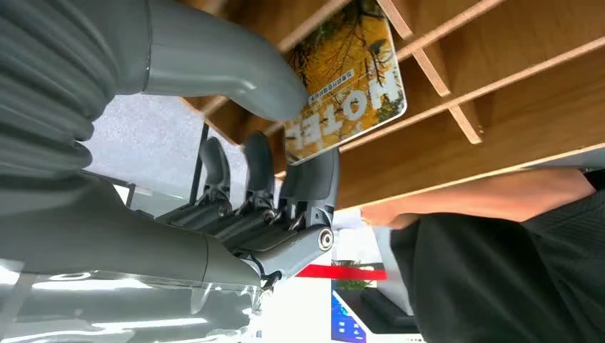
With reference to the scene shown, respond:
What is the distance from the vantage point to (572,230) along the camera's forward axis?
40.7cm

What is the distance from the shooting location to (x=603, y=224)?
0.383m

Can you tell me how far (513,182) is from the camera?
1.473 feet

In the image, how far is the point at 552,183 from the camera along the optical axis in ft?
1.404

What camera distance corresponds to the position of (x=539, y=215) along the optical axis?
0.435 metres

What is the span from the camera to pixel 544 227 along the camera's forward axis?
43.0 centimetres

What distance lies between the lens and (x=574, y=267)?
40.9 cm

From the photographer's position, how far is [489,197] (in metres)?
0.455

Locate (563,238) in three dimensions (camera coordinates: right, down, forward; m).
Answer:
(0.358, 0.086, 0.415)

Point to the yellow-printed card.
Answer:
(347, 86)
